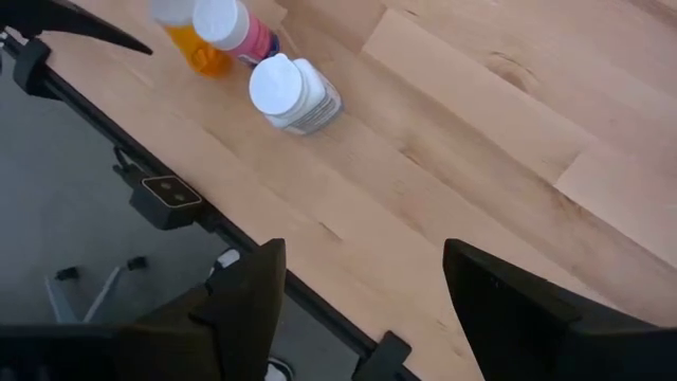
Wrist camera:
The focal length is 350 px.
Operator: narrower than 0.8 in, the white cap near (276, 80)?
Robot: no
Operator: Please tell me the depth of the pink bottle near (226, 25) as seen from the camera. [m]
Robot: approximately 0.244 m
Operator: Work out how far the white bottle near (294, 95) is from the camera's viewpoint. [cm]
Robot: approximately 22.8 cm
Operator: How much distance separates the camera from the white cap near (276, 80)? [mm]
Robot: approximately 230 mm
